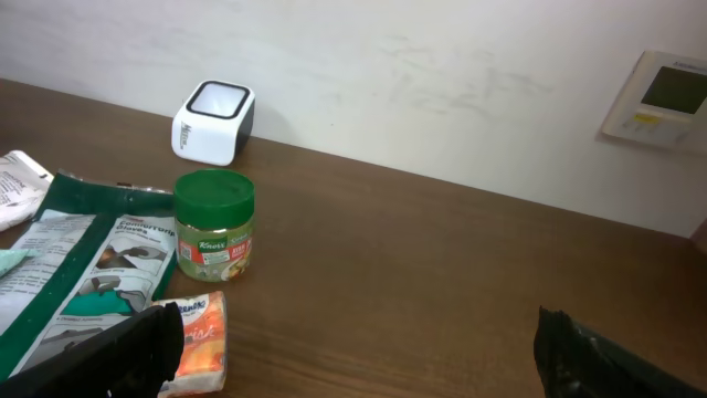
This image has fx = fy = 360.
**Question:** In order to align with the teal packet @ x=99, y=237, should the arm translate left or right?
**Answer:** Left.

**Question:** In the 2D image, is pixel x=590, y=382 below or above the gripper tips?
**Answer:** Below.

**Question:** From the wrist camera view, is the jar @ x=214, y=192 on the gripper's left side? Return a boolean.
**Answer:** True

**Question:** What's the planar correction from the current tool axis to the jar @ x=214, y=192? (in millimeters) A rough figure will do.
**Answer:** Left: 115 mm, down: 50 mm.

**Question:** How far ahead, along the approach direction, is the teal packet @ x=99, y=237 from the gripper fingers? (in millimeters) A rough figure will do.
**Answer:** 204 mm.

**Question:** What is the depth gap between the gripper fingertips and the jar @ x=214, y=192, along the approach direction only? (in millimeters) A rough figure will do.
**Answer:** 203 mm.

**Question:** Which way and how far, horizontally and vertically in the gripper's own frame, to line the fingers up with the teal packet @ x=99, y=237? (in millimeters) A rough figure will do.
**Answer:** Left: 228 mm, down: 95 mm.

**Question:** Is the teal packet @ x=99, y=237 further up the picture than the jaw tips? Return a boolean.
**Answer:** True.

